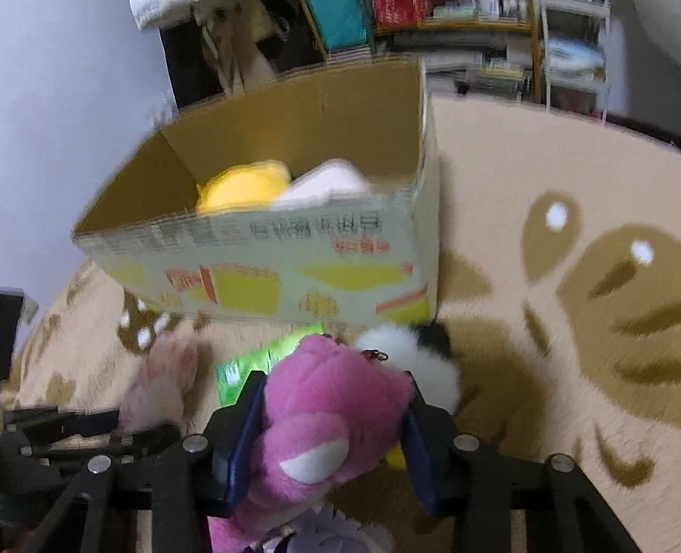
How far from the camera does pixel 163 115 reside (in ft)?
3.326

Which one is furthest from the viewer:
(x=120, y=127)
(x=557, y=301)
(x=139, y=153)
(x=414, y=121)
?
(x=120, y=127)

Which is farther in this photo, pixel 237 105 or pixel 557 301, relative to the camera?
pixel 237 105

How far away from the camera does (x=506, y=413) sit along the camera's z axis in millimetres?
153

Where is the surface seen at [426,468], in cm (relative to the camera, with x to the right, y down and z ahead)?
(2.2, 4.7, 7.0)

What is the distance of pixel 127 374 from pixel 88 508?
24.9cm

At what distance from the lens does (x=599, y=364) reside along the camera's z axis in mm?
146

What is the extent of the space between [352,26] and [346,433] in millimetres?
1073

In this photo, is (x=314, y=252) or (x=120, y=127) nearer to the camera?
(x=314, y=252)

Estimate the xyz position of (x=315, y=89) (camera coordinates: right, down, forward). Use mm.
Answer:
(-17, -138, 218)

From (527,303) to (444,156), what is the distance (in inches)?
6.81

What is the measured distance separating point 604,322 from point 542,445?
8.7 cm

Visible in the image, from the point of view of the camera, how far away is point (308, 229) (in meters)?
0.131

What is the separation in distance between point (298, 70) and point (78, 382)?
1.174 m

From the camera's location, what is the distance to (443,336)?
6.63 inches

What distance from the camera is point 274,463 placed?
0.077 metres

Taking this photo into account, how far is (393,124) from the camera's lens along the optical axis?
23.0 centimetres

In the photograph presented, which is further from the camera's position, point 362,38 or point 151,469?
point 362,38

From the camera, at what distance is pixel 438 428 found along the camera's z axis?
0.269 feet

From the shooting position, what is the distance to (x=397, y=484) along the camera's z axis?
0.149m

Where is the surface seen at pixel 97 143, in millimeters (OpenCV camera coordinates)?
(-878, -504, 909)

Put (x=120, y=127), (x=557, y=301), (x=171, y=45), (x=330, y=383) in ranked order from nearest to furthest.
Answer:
(x=330, y=383) < (x=557, y=301) < (x=171, y=45) < (x=120, y=127)

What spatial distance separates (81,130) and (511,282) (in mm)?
1328
